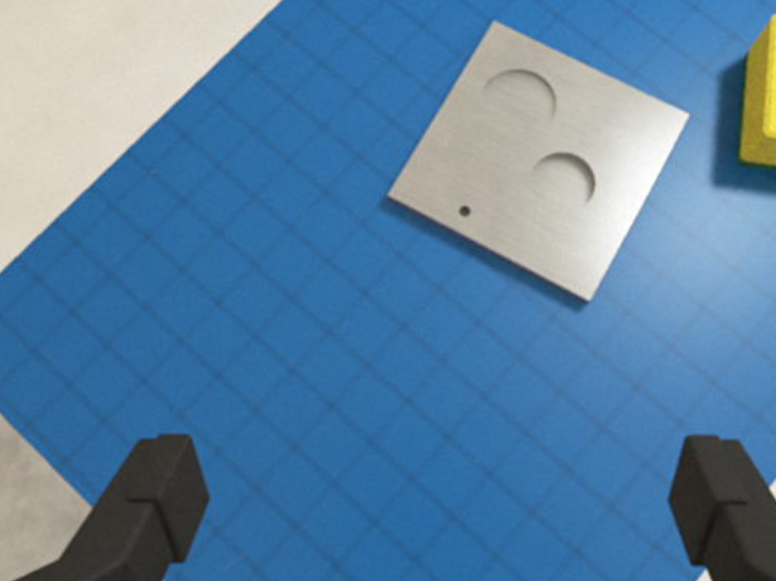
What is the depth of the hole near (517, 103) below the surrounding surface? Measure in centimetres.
0.4 centimetres
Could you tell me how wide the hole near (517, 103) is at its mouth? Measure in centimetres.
4.3 centimetres
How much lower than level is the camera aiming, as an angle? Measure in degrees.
74 degrees
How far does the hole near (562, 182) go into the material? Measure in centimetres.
0.6 centimetres
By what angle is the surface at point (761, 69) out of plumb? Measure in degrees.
1 degree
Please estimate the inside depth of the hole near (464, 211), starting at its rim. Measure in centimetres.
0.7 centimetres
